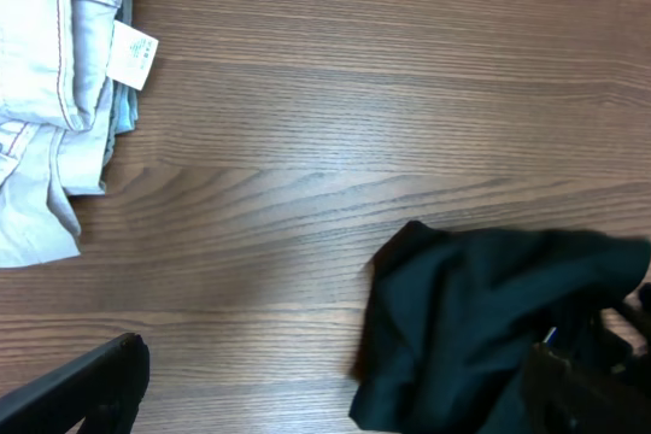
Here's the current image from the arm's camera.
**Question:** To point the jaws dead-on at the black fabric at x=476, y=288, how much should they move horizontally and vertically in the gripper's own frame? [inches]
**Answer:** It's 4.6 in to the right and 5.0 in down.

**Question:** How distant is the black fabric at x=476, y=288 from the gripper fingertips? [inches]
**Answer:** Around 10.4 in, I'd say.

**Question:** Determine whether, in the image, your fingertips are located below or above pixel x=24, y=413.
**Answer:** In the image, the fingertips are above pixel x=24, y=413.

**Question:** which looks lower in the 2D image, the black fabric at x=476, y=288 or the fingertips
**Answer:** The fingertips are lower in the 2D image.

